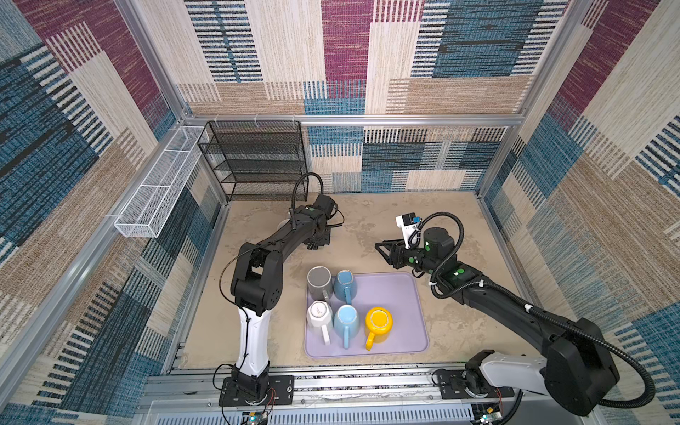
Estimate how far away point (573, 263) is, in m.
0.779
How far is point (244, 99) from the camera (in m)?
0.915
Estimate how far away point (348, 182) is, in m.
1.232
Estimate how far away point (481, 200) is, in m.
1.259
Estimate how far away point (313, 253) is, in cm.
103.8
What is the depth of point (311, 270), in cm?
86.1
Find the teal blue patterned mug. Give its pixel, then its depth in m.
(345, 287), 0.848 m
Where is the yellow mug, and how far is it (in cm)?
(379, 321), 77.1 cm
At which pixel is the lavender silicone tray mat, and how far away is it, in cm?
(387, 316), 78.2 cm
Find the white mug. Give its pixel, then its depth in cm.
(319, 317), 76.9 cm
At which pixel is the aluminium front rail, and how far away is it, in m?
(188, 395), 0.758 m
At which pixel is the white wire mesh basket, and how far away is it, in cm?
(150, 205), 73.4 cm
